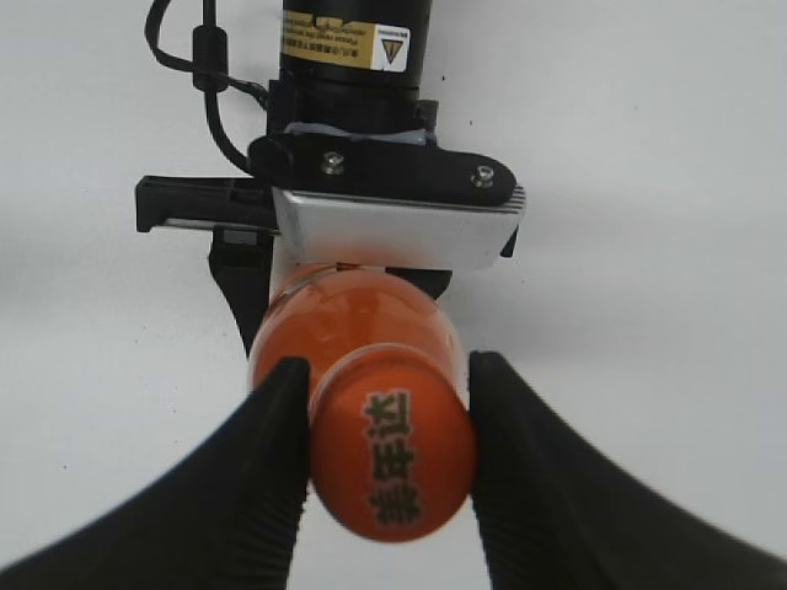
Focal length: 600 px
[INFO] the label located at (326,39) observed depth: 206 millimetres
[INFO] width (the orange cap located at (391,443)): 28 millimetres
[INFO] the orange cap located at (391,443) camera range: 99 millimetres
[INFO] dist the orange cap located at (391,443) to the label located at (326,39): 153 millimetres
